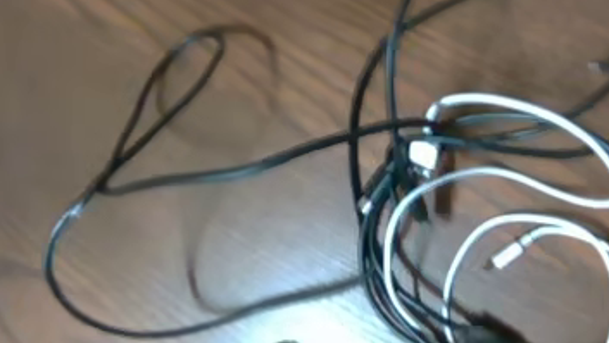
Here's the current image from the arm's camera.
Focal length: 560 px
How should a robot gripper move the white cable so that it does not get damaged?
Grip it gently and lift it slowly, freeing any tangles instead of yanking it.
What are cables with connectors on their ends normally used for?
They are used to carry power or data between electronic devices.
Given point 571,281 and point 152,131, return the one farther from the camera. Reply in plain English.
point 152,131
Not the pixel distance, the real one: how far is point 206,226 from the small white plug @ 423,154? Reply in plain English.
The distance is about 6.2 inches.
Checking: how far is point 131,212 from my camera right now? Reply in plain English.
Depth: 16.2 inches.
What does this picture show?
It shows a slightly blurry view of tangled black and white cables lying on a brown wood-grain surface.
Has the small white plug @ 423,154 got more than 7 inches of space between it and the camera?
yes
